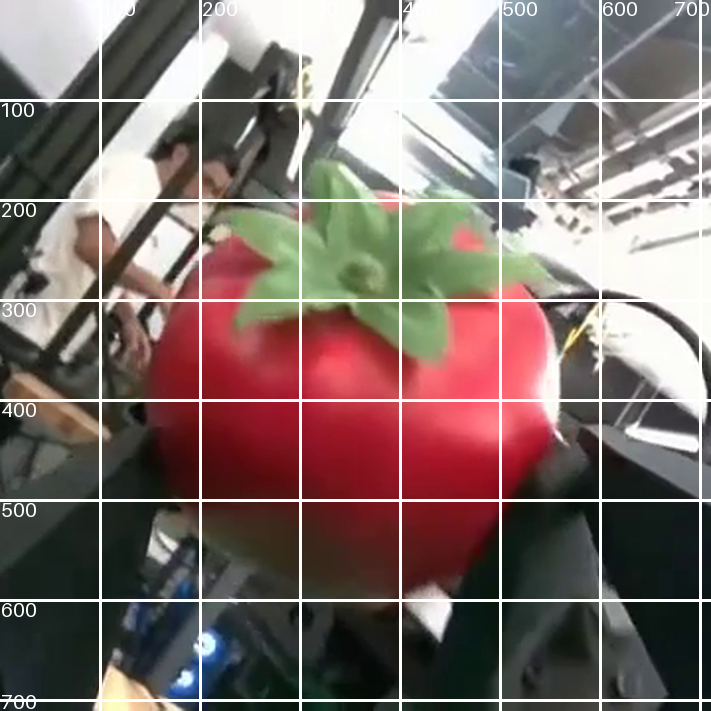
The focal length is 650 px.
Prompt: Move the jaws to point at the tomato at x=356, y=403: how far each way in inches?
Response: 0.2 inches to the left, 0.8 inches up

